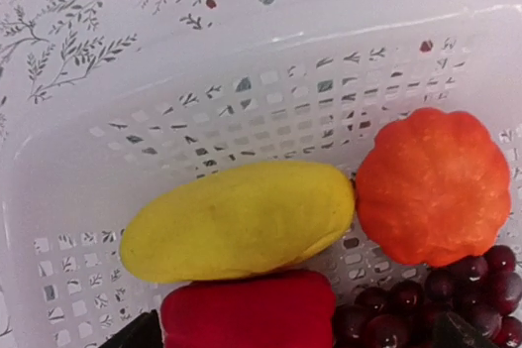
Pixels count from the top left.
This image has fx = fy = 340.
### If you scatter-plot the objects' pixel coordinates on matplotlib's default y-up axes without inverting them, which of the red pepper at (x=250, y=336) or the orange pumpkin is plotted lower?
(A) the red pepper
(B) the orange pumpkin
B

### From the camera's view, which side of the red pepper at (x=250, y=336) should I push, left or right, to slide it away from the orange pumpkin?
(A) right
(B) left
A

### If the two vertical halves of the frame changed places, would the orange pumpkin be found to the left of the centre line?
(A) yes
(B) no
A

